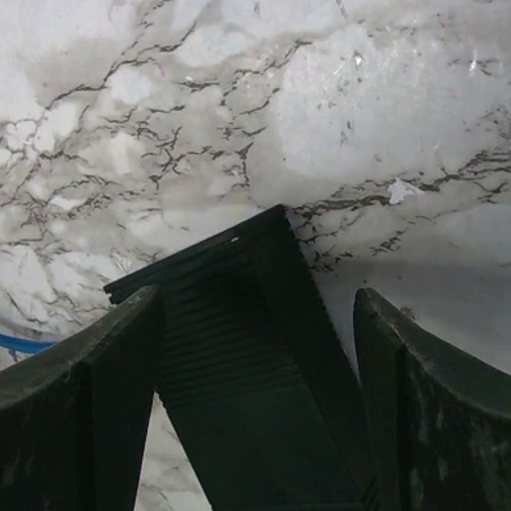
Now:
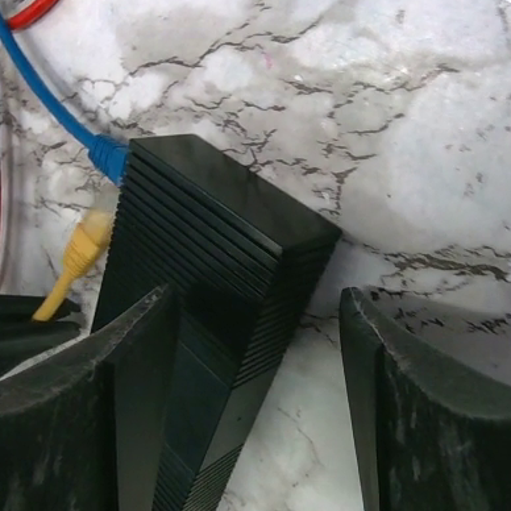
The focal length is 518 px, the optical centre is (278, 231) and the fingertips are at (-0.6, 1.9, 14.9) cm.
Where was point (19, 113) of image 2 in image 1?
out of view
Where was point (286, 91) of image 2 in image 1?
[182, 91]
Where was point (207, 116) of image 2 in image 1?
[121, 129]
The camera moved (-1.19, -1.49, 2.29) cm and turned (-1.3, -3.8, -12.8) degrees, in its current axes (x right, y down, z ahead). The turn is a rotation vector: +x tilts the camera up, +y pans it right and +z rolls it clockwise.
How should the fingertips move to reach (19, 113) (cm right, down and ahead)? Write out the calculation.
Match in image 1: out of view, so can't triangulate
Depth ~ 24.9 cm
Right of the camera ~ -12.6 cm
Down from the camera ~ -5.7 cm
From the fingertips = (right, down, depth) - fingertips = (-12.6, -5.7, 24.9) - (-0.6, 1.9, 14.9) = (-12.0, -7.6, 10.0) cm
Between the fingers? no
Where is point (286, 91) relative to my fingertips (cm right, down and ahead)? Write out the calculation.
Match in image 1: (182, 91)
Lens distortion: small
With the camera's turn undone = (182, 91) rotated by (1.3, 3.8, 12.8) degrees = (251, 66)
Disparity in x = 251 - 286 = -35 px
Pixels from centre = 251 - 278 = -27 px
Depth = (focal length * move right - pixels from centre * move ahead) / disparity = (518 * (-1.19) - (-27) * 2.29) / (-35) = (-616.42 - (-61.83)) / (-35) = -554.59 / (-35) = 15.8 cm
Right of the camera = (x - centre x) * depth / focal length = (286 - 278) * 15.8 / 518 = 0.2 cm
Down from the camera = (y - centre y) * depth / focal length = (91 - 231) * 15.8 / 518 = -4.3 cm
From the fingertips = (right, down, depth) - fingertips = (0.2, -4.3, 15.8) - (-0.6, 1.9, 14.9) = (0.8, -6.2, 0.9) cm
Between the fingers? no
